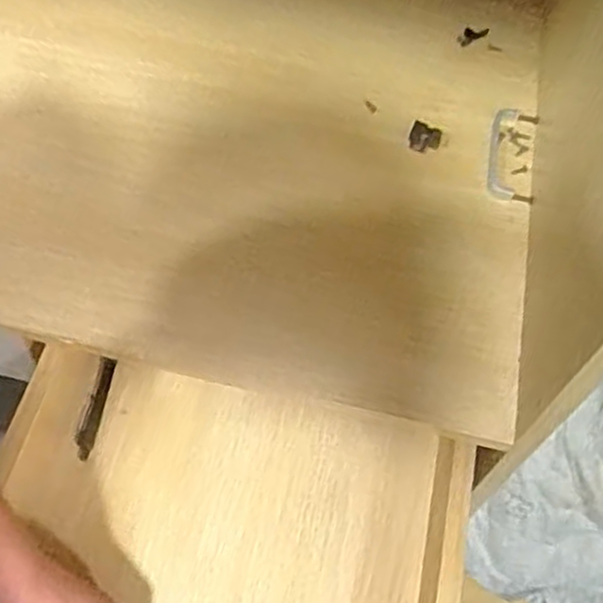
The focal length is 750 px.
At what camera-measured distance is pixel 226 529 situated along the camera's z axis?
0.628m

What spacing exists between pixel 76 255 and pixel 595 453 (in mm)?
601

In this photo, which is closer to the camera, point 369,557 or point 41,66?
point 369,557

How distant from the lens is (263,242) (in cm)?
61.4

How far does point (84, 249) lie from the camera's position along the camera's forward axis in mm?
594

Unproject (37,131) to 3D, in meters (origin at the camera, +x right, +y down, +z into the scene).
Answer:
(-0.231, -0.148, 0.649)

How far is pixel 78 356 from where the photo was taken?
2.135 feet

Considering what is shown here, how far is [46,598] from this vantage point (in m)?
0.481

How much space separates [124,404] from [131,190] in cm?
18.7

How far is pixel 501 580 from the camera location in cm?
98.8

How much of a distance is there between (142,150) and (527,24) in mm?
410

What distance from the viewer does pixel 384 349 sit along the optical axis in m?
0.566

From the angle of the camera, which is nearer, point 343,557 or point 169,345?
point 169,345

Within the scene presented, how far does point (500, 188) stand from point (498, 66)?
0.157 m

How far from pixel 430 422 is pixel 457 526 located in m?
0.126

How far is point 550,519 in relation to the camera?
917 mm

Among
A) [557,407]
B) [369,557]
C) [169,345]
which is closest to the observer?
[557,407]

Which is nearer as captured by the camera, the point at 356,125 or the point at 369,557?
the point at 369,557

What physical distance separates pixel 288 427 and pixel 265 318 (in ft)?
0.405

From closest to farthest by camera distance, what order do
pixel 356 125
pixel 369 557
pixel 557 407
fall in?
pixel 557 407
pixel 369 557
pixel 356 125

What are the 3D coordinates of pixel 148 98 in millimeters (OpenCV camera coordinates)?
(-140, -185, 679)

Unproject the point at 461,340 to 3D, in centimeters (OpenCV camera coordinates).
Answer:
(12.1, 2.9, 57.2)

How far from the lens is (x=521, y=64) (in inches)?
28.64
